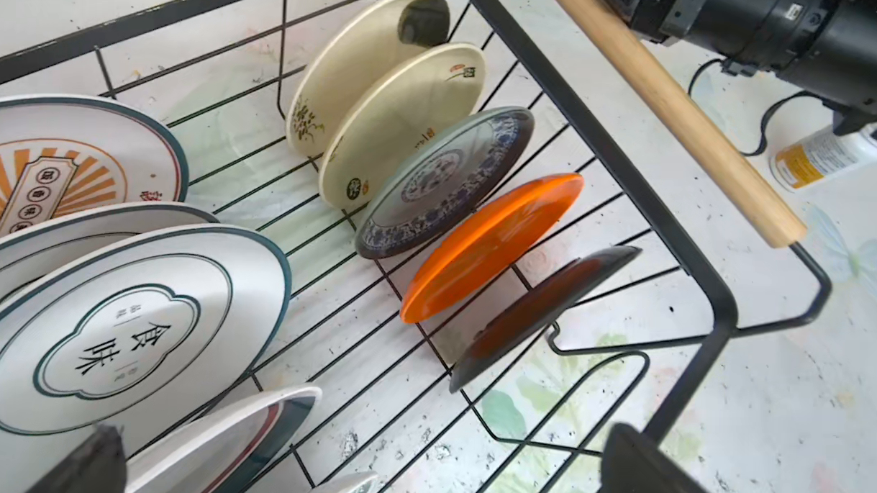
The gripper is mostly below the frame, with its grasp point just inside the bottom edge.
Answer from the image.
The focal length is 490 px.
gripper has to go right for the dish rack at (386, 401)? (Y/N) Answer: Y.
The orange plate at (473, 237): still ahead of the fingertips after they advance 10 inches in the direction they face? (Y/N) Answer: N.
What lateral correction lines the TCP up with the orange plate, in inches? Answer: right by 2.5
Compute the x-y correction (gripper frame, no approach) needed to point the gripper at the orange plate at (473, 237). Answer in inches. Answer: right by 2.5; down by 2.5
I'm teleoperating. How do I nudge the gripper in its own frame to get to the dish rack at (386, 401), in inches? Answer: right by 0.7; down by 8.2; forward by 7.4
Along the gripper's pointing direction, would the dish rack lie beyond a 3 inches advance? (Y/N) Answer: Y.
